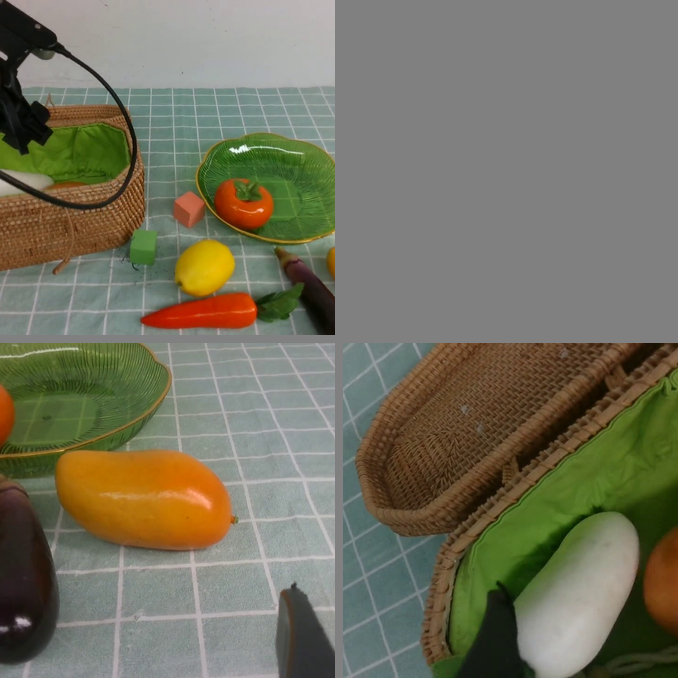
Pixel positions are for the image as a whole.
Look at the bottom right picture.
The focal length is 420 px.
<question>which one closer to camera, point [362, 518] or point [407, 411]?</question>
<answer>Point [407, 411].</answer>
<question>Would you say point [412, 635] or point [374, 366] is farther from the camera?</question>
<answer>Point [374, 366].</answer>
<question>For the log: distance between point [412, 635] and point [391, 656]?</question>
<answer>Roughly 2.8 centimeters.</answer>
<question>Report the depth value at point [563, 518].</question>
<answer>Roughly 22.5 centimeters.</answer>
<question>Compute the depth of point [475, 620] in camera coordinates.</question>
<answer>Roughly 20.5 centimeters.</answer>
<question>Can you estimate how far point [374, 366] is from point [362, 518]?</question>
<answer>Roughly 16.7 centimeters.</answer>
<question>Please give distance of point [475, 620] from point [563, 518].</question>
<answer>Roughly 7.0 centimeters.</answer>
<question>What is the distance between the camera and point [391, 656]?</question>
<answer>Roughly 36.7 centimeters.</answer>
